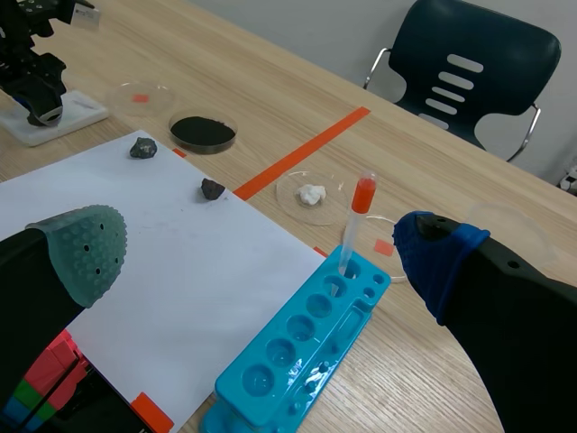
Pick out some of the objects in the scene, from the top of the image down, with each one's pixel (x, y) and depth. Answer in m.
1. dark blue chair: [460, 62]; 1.047 m
2. clear petri dish: [137, 98]; 0.493 m
3. petri dish with black powder: [196, 131]; 0.463 m
4. black rock: [143, 148]; 0.404 m
5. test tube with orange cap: [366, 185]; 0.211 m
6. black rock: [211, 189]; 0.382 m
7. white powder clump: [308, 194]; 0.409 m
8. clear petri dish: [334, 208]; 0.419 m
9. clear petri dish: [509, 226]; 0.461 m
10. clear petri dish: [376, 232]; 0.406 m
11. white paper sheet: [198, 280]; 0.320 m
12. blue test tube rack: [273, 384]; 0.204 m

